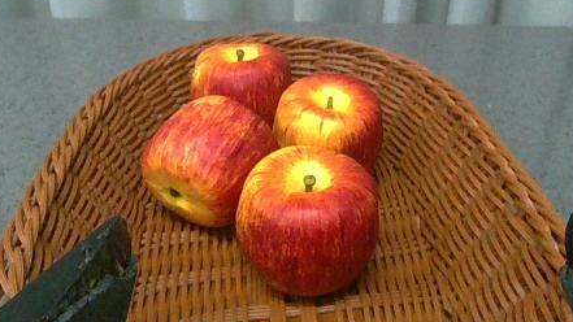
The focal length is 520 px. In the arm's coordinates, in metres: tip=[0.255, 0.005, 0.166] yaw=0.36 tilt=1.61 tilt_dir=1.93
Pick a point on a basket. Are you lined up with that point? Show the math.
Basket: at (487, 223)
Spot straight below the gripper: below the image
Gap right in the image ≈ 0.089 m
Gap up in the image ≈ 0.117 m
Image right, in the arm's axes = (cos(yaw), sin(yaw)) = (cos(0.36), sin(0.36)) = (0.936, 0.352)
Image up, in the arm's axes = (-sin(yaw), cos(yaw)) = (-0.352, 0.936)
Move = gap right × image right + gap up × image up = 0.089 × (0.936, 0.352) + 0.117 × (-0.352, 0.936) = (0.042, 0.141) m
Goal = tip + move = (0.255, 0.005) + (0.042, 0.141) = (0.297, 0.146) m
Length of the move = √(0.042² + 0.141²) = 0.147 m
Lined up (within 0.02 m)? 0.147 ≥ 0.02, so no
